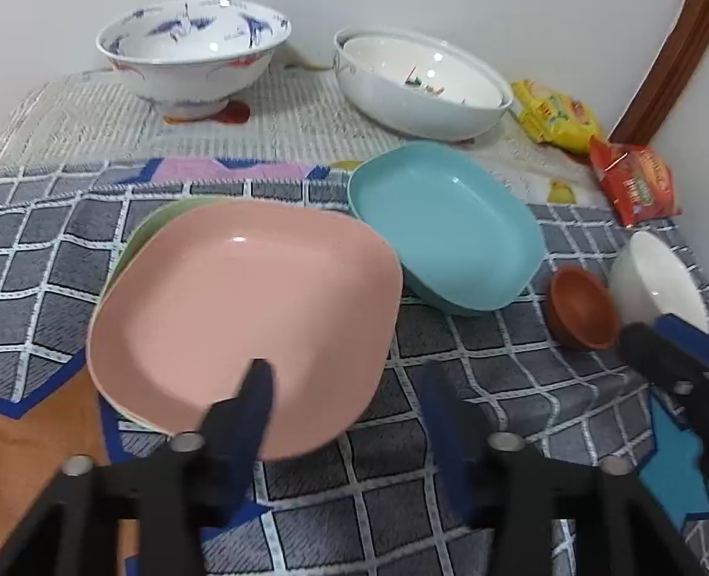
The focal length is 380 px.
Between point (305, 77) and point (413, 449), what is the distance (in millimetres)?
400

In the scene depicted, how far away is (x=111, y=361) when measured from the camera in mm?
142

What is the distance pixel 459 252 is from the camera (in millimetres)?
280

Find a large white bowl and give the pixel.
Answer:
(421, 83)

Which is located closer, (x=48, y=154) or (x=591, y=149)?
(x=48, y=154)

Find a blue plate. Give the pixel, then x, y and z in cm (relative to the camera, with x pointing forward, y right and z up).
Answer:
[446, 226], at (29.1, 7.2, 4.8)

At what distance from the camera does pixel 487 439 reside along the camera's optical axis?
80mm

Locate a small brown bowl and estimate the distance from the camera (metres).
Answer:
[582,304], 0.271 metres

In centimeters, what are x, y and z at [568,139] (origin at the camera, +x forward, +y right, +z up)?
(43.1, 29.1, 19.7)

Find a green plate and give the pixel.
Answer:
(147,226)

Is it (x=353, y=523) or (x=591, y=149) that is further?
(x=591, y=149)

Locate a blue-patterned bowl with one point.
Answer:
[193, 51]

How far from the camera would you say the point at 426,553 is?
15.8cm

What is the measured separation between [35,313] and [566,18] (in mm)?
695

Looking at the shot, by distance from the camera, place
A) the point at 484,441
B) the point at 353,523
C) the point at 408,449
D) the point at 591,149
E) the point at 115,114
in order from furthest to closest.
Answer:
1. the point at 591,149
2. the point at 115,114
3. the point at 408,449
4. the point at 353,523
5. the point at 484,441

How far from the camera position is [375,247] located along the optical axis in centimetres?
20.1

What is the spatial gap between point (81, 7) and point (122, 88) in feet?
0.435

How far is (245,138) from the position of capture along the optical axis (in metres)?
0.303

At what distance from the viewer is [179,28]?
0.311m

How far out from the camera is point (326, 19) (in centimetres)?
37.3

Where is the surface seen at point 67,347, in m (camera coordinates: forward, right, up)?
(0.162, -0.154, -0.034)

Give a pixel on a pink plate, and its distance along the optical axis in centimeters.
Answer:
[240,313], 18.6 centimeters

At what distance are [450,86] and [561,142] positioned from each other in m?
0.172
